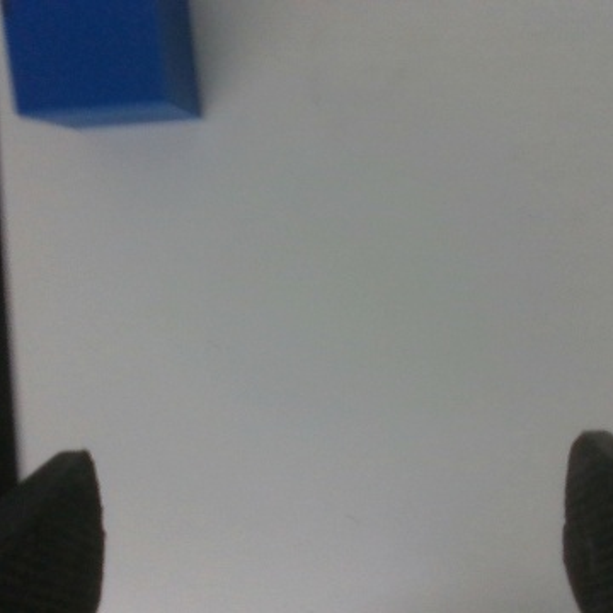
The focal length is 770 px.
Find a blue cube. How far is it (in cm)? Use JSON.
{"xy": [97, 62], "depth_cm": 23.9}
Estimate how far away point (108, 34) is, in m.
0.238
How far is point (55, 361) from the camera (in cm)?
31.9
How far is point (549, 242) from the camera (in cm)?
29.3
